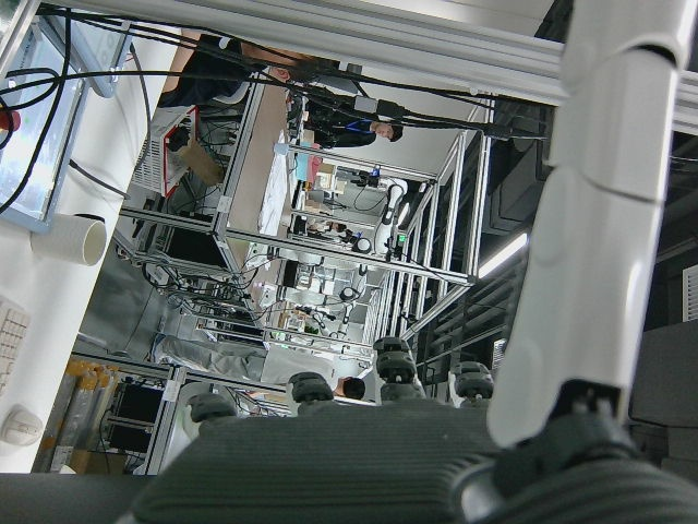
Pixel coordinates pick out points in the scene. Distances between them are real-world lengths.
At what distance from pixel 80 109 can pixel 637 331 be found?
3.260 feet

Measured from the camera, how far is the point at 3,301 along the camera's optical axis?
79.2 centimetres

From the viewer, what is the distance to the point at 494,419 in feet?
0.344

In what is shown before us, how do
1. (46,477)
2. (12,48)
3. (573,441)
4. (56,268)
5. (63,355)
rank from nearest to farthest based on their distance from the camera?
1. (573,441)
2. (12,48)
3. (46,477)
4. (56,268)
5. (63,355)

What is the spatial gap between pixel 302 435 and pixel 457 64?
498mm

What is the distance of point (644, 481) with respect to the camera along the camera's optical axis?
82 mm

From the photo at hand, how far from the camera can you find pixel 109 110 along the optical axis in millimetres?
1045

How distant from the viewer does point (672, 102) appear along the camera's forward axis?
3.83 inches

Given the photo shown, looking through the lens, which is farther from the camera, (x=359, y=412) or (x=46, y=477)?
(x=46, y=477)

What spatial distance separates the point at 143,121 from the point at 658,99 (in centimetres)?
128.5

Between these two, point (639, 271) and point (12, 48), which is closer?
point (639, 271)

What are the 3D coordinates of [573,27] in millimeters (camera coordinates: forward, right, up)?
(109, 48, 51)

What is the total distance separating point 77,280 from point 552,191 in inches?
43.83

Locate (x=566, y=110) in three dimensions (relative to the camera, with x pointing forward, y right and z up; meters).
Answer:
(0.104, 0.045, 0.032)

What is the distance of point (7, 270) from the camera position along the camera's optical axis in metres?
0.810

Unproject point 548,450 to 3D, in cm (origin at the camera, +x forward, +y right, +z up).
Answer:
(9.1, 3.6, -3.3)

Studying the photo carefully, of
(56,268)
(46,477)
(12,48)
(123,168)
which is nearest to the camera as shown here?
(12,48)

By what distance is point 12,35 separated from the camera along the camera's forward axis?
339 mm

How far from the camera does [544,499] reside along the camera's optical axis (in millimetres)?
88

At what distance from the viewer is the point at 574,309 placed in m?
0.092

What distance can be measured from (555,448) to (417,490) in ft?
0.093

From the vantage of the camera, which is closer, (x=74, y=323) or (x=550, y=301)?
(x=550, y=301)
